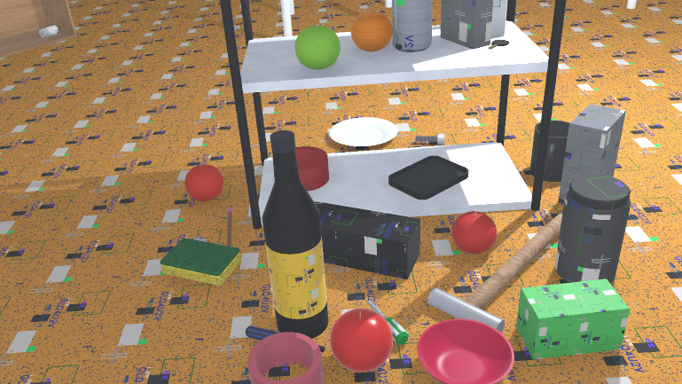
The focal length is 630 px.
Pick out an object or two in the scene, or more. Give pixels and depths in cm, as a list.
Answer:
- jar [592,228]: 89.2 cm
- hammer [495,281]: 93.6 cm
- screwdriver [395,325]: 87.1 cm
- bottle [293,246]: 80.1 cm

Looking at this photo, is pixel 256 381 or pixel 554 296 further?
pixel 554 296

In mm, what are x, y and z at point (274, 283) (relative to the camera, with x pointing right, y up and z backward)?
(-90, -124, -849)

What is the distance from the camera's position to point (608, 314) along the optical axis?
80.6cm

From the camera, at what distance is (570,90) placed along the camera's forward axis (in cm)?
161.8

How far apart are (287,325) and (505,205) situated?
1.589ft

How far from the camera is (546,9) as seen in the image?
2.28 metres

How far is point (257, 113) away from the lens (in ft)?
4.21

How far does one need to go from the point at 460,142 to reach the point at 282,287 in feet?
2.28

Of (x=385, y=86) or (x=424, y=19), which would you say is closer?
(x=424, y=19)

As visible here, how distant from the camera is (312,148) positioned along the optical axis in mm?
1263

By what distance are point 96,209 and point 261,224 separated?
0.35 metres

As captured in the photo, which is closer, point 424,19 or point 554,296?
point 554,296

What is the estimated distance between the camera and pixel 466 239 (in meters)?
1.01

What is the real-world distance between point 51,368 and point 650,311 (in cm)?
84.3

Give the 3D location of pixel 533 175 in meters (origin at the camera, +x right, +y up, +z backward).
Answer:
(0.378, 0.033, -1.249)

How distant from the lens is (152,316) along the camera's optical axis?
94.3 cm

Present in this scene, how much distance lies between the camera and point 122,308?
3.157 feet
